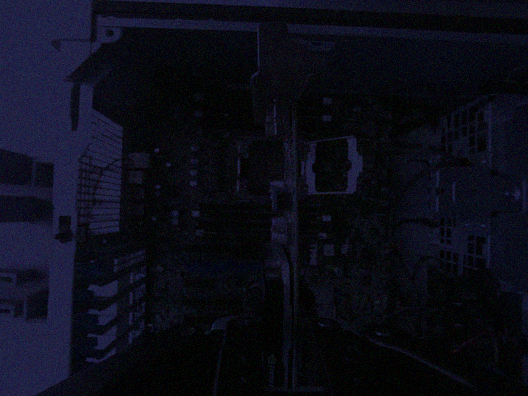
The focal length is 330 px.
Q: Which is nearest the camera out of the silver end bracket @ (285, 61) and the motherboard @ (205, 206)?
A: silver end bracket
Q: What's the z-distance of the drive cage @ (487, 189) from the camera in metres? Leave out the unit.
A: 0.309
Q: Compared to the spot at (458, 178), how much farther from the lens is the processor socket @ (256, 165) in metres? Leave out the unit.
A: 0.075
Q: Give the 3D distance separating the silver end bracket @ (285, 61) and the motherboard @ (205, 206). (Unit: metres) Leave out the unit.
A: 0.272
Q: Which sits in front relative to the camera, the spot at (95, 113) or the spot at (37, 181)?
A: spot at (95, 113)
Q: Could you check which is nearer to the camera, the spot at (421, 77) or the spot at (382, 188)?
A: spot at (421, 77)
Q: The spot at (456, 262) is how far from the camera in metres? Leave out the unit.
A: 0.361
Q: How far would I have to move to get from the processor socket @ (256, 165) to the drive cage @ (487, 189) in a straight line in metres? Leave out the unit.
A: 0.237
